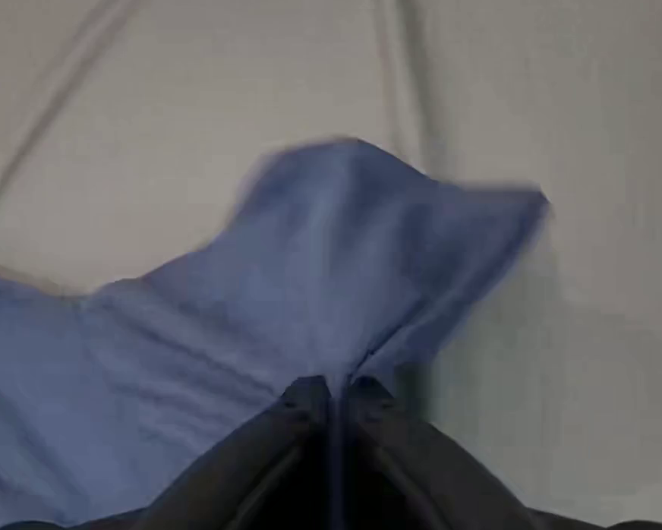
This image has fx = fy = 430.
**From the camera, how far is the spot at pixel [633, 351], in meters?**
roughly 0.186 m

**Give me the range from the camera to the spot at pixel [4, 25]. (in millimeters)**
roughly 402 mm

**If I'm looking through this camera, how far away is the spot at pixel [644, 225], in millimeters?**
roughly 204 mm

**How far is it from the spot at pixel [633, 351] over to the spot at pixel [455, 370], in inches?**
roughly 3.8 in

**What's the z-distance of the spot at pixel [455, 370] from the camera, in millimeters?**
roughly 201 mm

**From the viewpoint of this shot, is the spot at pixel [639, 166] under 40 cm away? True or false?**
true

